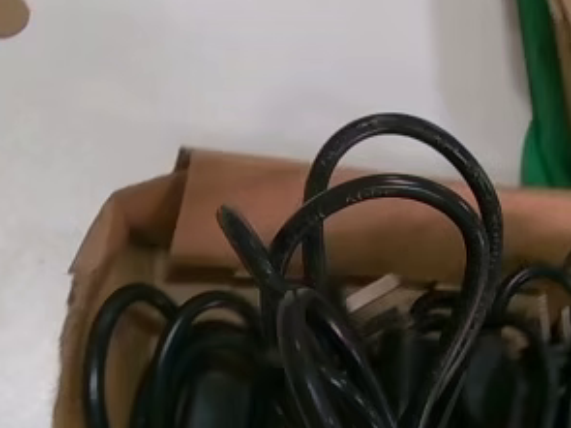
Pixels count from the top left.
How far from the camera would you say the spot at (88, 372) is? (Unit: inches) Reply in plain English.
The z-distance from the camera to the spot at (88, 372) is 9.7 inches.
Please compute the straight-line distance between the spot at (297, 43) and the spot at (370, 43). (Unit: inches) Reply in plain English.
From the spot at (297, 43) to the spot at (370, 43) it is 1.5 inches.
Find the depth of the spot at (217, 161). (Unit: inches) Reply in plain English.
The spot at (217, 161) is at a depth of 10.2 inches.
